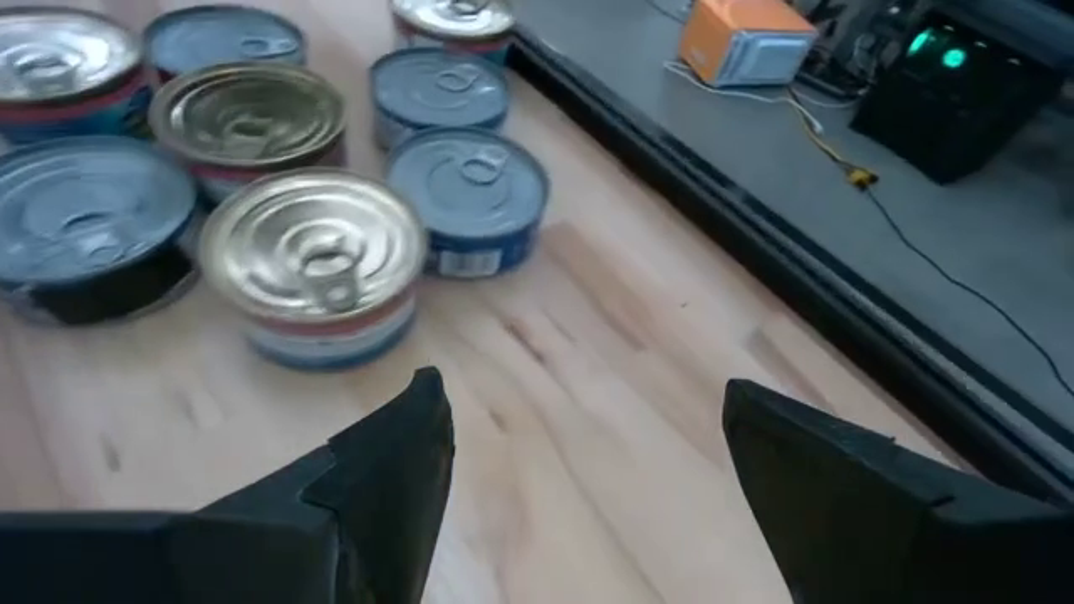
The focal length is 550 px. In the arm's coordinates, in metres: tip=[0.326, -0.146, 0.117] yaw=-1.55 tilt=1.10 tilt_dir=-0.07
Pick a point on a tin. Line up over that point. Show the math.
Tin: pixel (467, 177)
Going straight down, the gripper lands at: (516, 572)
Error right in the picture ≈ -0.037 m
Error up in the picture ≈ 0.178 m
Picture right, in the arm's axes = (cos(yaw), sin(yaw)) = (cos(-1.55), sin(-1.55)) = (0.021, -1.000)
Picture up, in the arm's axes = (-sin(yaw), cos(yaw)) = (1.000, 0.021)
Move = error right × picture right + error up × picture up = -0.037 × (0.021, -1.000) + 0.178 × (1.000, 0.021) = (0.177, 0.041) m
Goal = tip + move = (0.326, -0.146) + (0.177, 0.041) = (0.503, -0.105) m
Distance to move = √(0.177² + 0.041²) = 0.182 m
Lined up before the move (within 0.02 m)? 0.182 ≥ 0.02, so no
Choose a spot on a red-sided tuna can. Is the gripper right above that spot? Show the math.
Red-sided tuna can: pixel (247, 119)
Going straight down, the gripper lands at: (516, 572)
Error right in the picture ≈ -0.144 m
Error up in the picture ≈ 0.181 m
Picture right, in the arm's axes = (cos(yaw), sin(yaw)) = (cos(-1.55), sin(-1.55)) = (0.021, -1.000)
Picture up, in the arm's axes = (-sin(yaw), cos(yaw)) = (1.000, 0.021)
Move = error right × picture right + error up × picture up = -0.144 × (0.021, -1.000) + 0.181 × (1.000, 0.021) = (0.178, 0.148) m
Goal = tip + move = (0.326, -0.146) + (0.178, 0.148) = (0.504, 0.002) m
Distance to move = √(0.178² + 0.148²) = 0.231 m
Lined up (within 0.02 m)? 0.231 ≥ 0.02, so no
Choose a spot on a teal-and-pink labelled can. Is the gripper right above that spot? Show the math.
Teal-and-pink labelled can: pixel (464, 26)
Going straight down, the gripper lands at: (516, 572)
Error right in the picture ≈ -0.054 m
Error up in the picture ≈ 0.320 m
Picture right, in the arm's axes = (cos(yaw), sin(yaw)) = (cos(-1.55), sin(-1.55)) = (0.021, -1.000)
Picture up, in the arm's axes = (-sin(yaw), cos(yaw)) = (1.000, 0.021)
Move = error right × picture right + error up × picture up = -0.054 × (0.021, -1.000) + 0.320 × (1.000, 0.021) = (0.319, 0.061) m
Goal = tip + move = (0.326, -0.146) + (0.319, 0.061) = (0.645, -0.085) m
Distance to move = √(0.319² + 0.061²) = 0.325 m
Lined up (within 0.02 m)? 0.325 ≥ 0.02, so no
